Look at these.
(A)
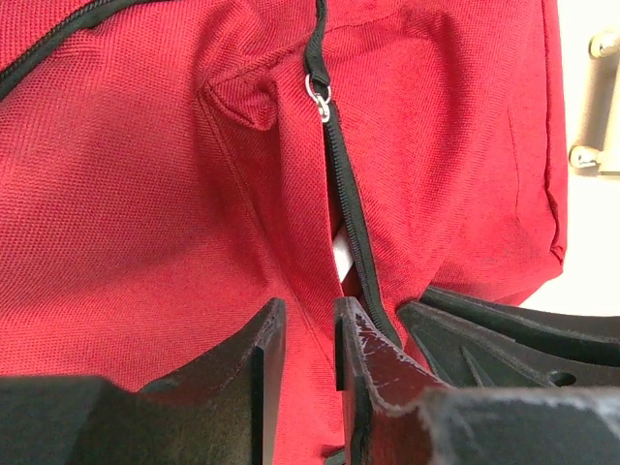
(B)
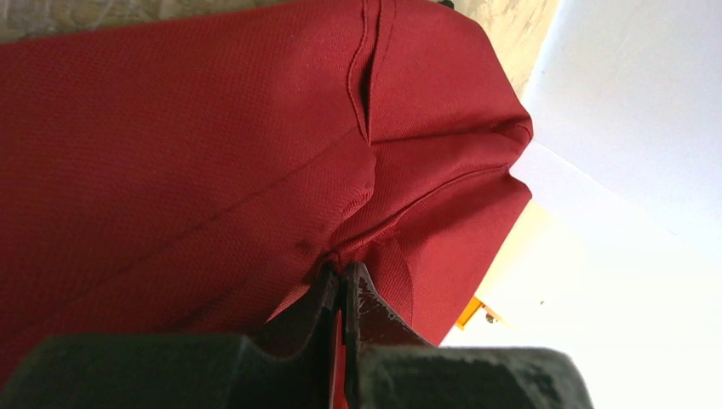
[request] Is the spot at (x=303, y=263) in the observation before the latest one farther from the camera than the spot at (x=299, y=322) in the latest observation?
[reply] yes
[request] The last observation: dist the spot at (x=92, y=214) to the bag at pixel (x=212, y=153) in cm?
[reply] 3.4
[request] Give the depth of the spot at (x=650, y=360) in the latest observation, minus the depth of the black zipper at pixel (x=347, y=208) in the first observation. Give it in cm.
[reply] 59.0
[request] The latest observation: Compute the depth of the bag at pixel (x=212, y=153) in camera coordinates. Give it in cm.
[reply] 10.9
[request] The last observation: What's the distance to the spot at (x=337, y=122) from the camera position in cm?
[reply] 15.1
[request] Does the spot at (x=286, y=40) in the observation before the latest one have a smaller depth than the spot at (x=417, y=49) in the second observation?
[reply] yes
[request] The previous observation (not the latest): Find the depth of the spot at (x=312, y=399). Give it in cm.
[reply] 25.5
